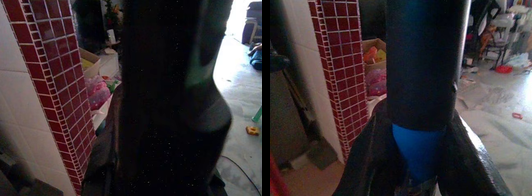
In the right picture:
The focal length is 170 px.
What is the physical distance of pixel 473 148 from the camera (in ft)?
0.187

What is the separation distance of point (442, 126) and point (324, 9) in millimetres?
681

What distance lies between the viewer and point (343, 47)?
69.2 cm

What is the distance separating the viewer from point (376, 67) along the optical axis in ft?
3.613

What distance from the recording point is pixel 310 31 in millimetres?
681

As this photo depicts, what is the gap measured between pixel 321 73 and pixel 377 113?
0.792 metres

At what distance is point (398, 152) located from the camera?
6.2cm

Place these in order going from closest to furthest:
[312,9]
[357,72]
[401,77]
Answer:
[401,77] → [312,9] → [357,72]

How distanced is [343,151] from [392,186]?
0.958m

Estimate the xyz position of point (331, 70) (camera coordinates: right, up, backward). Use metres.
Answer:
(-0.286, 0.107, -0.685)

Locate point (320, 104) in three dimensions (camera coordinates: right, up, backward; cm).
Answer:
(-45.3, -4.5, -93.6)

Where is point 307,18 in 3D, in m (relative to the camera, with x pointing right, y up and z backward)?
(-0.373, 0.310, -0.664)

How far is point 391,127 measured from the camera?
0.209ft

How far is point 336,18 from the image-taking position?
633mm

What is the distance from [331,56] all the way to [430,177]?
0.693m

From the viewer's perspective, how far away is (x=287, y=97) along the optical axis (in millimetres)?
899

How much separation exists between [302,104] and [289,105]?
8.74 inches

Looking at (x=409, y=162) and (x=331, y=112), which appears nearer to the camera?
(x=409, y=162)

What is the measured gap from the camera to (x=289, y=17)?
813 mm

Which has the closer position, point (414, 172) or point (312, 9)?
point (414, 172)

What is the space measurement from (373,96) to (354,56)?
0.322 m

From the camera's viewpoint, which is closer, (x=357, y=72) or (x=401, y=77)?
(x=401, y=77)

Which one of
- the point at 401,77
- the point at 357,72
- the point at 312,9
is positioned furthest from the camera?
the point at 357,72
